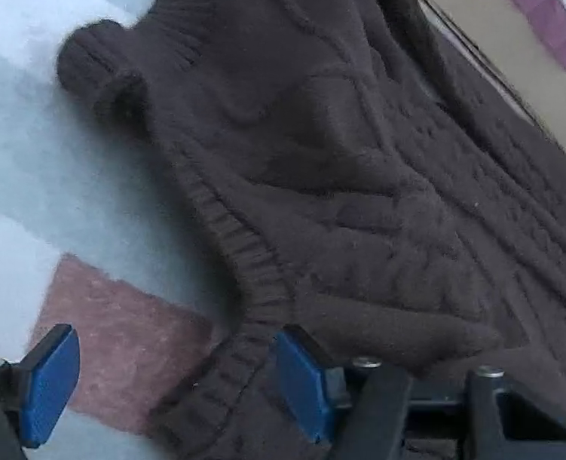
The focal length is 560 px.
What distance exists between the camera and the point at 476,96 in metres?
0.472

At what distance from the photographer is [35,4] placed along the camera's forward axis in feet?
0.726

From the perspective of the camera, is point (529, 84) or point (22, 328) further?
point (529, 84)

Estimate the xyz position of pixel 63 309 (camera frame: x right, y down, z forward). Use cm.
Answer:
(-7.5, 2.8, 18.4)

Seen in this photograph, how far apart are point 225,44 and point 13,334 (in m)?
0.173

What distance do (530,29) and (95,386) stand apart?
1.976ft

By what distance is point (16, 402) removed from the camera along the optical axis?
0.088 meters

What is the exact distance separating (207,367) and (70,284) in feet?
0.190

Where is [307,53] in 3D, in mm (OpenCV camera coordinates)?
(14, -84, 260)

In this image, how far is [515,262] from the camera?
0.435 m

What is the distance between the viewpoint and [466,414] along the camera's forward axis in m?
0.091

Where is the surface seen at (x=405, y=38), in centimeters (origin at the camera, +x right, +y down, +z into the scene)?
(9.6, -14.1, 40.2)

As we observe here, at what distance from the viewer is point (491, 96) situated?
50.1cm

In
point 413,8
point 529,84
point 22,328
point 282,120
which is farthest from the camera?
point 529,84

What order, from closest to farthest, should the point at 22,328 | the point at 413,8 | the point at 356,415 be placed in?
the point at 356,415 → the point at 22,328 → the point at 413,8

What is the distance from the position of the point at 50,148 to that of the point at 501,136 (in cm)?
41.5

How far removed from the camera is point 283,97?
254 millimetres

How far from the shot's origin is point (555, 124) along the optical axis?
0.679 meters

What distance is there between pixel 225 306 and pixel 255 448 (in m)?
0.063

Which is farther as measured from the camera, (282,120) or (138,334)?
(282,120)

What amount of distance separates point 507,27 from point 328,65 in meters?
0.432

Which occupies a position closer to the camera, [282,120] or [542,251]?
[282,120]

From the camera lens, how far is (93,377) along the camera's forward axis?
183 millimetres
